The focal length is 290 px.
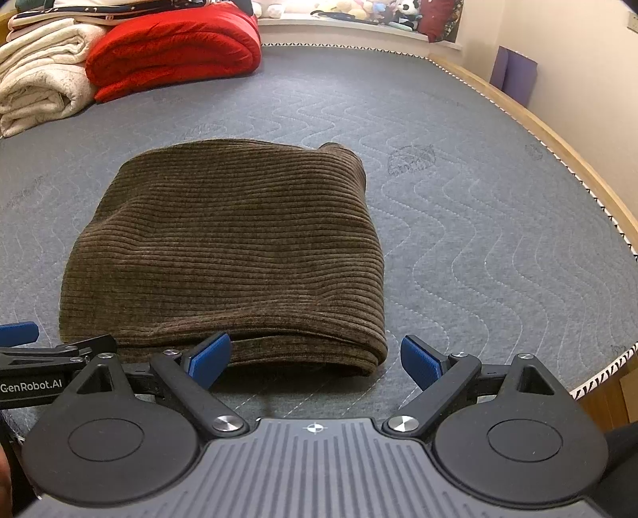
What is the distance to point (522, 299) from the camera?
0.29 meters

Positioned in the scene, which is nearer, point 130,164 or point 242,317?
point 242,317

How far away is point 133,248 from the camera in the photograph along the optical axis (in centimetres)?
23.1

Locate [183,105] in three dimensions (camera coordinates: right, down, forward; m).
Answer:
(-0.315, -0.397, 0.602)

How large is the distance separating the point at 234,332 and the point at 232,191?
149mm

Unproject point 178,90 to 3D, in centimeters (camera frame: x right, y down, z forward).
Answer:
(-38.7, -51.3, 68.6)

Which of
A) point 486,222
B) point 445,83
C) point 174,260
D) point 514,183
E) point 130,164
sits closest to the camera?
point 174,260

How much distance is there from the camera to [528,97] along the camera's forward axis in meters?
0.92

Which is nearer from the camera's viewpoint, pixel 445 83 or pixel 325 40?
pixel 445 83

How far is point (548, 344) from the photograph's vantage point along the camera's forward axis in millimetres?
250

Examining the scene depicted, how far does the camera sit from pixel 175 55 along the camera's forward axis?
646 millimetres

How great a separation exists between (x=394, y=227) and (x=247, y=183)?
0.18m

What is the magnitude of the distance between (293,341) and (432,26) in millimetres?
1612

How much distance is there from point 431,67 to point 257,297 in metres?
1.33

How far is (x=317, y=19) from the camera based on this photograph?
3.366 feet

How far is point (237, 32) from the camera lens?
644mm

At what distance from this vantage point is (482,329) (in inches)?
10.43

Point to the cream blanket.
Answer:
[36, 80]
